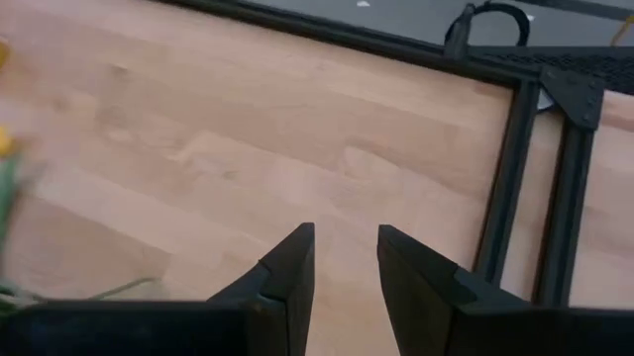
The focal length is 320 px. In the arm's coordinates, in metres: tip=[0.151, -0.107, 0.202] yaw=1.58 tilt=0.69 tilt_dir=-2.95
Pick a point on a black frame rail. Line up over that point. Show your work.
Black frame rail: pixel (576, 89)
Where the gripper would land: (362, 268)
Gap right in the picture ≈ 0.230 m
Gap up in the picture ≈ 0.181 m
Picture right, in the arm's axes = (cos(yaw), sin(yaw)) = (cos(1.58), sin(1.58)) = (-0.009, 1.000)
Picture up, in the arm's axes = (-sin(yaw), cos(yaw)) = (-1.000, -0.009)
Move = gap right × picture right + gap up × picture up = 0.230 × (-0.009, 1.000) + 0.181 × (-1.000, -0.009) = (-0.183, 0.228) m
Target = tip + move = (0.151, -0.107) + (-0.183, 0.228) = (-0.032, 0.121) m
Distance to move = √((-0.183)² + 0.228²) = 0.292 m
Lined up already (within 0.02 m)? 0.292 ≥ 0.02, so no
